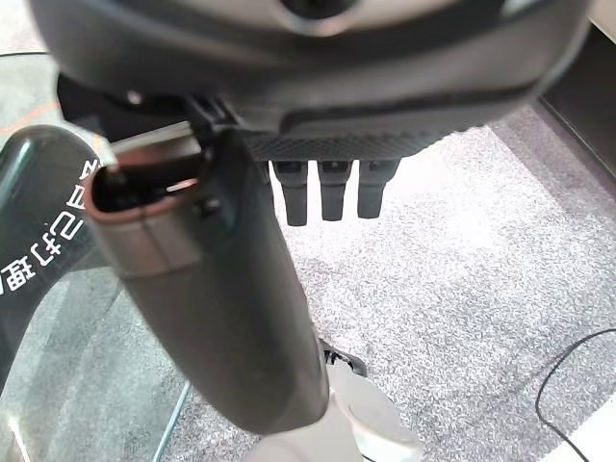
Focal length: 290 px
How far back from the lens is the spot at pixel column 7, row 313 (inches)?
It's roughly 10.8 in from the lens.

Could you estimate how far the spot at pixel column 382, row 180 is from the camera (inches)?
I'd say 4.5 in.

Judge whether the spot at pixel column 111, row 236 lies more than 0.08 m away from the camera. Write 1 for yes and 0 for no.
0

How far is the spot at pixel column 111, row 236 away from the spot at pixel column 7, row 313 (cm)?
I get 34.1 cm.

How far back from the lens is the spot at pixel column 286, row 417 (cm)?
Somewhere near 9.6 cm.

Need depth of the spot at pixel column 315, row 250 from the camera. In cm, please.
Maybe 63.3 cm.

